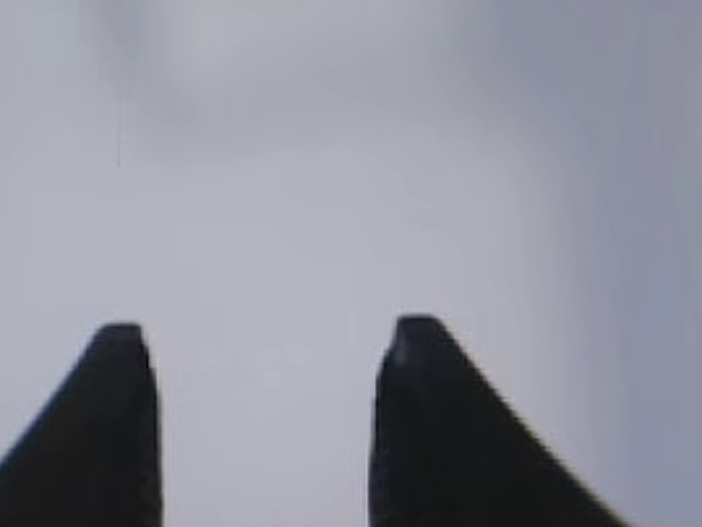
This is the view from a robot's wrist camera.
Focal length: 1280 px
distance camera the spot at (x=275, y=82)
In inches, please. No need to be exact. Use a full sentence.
From the viewpoint of this photo, the spot at (x=275, y=82) is 13 in away.
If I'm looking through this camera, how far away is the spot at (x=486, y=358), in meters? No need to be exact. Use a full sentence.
The depth of the spot at (x=486, y=358) is 0.35 m.
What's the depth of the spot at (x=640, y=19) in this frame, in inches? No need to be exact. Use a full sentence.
Relative to the camera, the spot at (x=640, y=19) sits at a depth of 13 in.
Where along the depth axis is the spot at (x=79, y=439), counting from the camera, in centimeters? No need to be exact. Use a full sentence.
The camera sees the spot at (x=79, y=439) at a depth of 9 cm.
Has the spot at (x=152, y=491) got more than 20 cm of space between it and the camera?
No
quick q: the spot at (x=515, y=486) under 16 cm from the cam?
Yes
